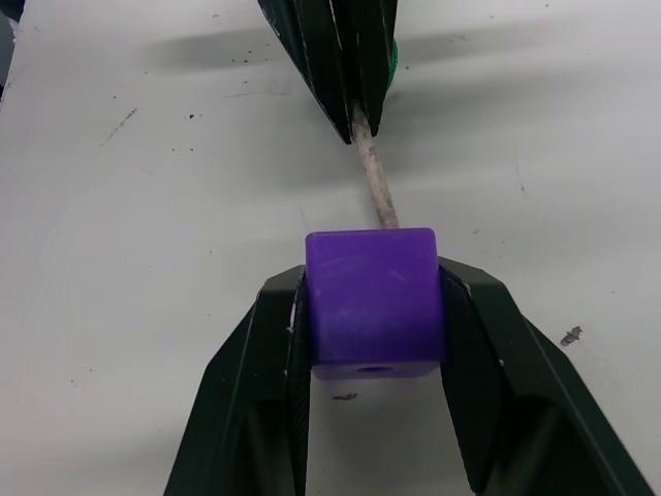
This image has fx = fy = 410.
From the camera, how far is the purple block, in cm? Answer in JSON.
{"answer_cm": 8.0}
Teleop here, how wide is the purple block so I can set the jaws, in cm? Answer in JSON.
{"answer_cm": 2.6}
